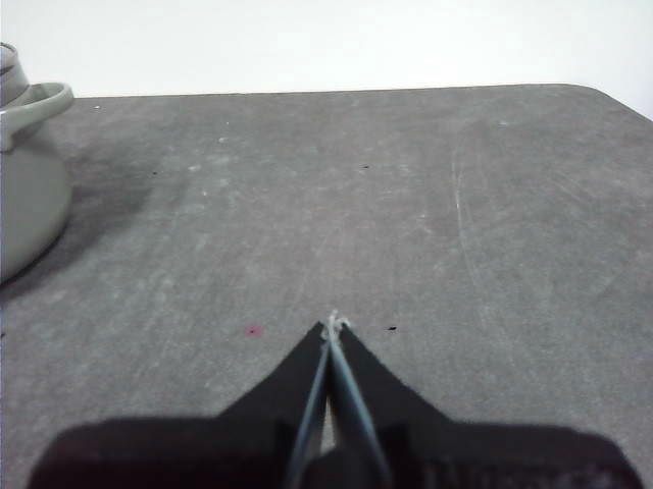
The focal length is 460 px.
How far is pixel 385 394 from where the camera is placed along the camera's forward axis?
0.09 m

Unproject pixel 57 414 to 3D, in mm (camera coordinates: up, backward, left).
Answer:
(-91, -244, 146)

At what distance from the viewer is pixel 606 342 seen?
0.28 meters

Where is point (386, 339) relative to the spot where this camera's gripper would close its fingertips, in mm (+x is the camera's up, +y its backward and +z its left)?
(-34, -148, -32)

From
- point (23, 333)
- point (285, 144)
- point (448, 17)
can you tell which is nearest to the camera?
point (23, 333)

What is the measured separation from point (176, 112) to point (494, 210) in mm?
463

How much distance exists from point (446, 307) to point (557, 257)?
107mm

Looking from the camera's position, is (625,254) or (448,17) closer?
(625,254)

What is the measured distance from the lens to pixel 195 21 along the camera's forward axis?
65.5 cm

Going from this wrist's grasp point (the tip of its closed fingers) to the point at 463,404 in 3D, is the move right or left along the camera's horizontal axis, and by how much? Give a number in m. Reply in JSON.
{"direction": "right", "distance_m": 0.068}

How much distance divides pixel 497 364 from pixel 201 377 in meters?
0.17

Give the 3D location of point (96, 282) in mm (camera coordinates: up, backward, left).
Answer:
(-29, -334, 172)

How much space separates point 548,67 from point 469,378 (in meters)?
0.61

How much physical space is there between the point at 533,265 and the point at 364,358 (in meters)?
0.27

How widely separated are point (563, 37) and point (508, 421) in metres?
0.64

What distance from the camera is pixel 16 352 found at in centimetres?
27.9

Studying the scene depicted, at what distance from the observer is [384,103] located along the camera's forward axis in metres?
0.66

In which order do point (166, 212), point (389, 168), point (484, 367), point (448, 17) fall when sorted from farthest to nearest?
point (448, 17) → point (389, 168) → point (166, 212) → point (484, 367)

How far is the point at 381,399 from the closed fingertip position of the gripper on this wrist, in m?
0.05

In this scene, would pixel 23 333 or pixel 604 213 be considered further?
pixel 604 213

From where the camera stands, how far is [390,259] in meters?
0.35

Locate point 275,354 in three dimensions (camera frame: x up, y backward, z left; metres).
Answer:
(-0.067, -0.275, 0.035)

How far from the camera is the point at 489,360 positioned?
0.27 meters

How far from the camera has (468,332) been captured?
28.5cm

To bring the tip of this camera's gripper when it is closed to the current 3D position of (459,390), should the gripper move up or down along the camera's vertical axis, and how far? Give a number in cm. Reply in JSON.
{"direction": "down", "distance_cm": 5.4}

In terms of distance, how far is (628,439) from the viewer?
22.5cm

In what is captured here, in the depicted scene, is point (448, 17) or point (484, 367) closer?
point (484, 367)
